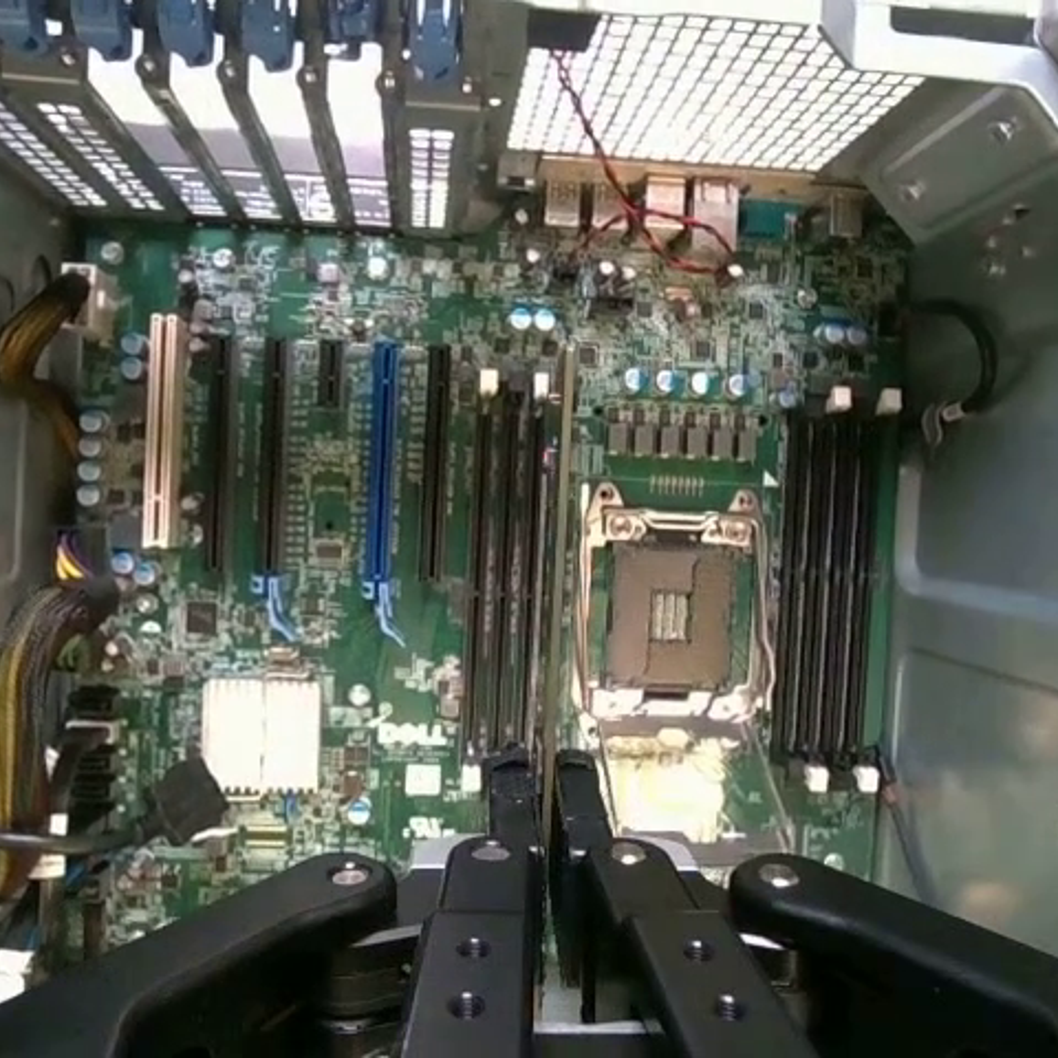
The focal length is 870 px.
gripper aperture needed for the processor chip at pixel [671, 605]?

4.9 cm

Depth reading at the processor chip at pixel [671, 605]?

34.2 cm

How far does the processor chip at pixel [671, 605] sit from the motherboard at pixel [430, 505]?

10.2 cm

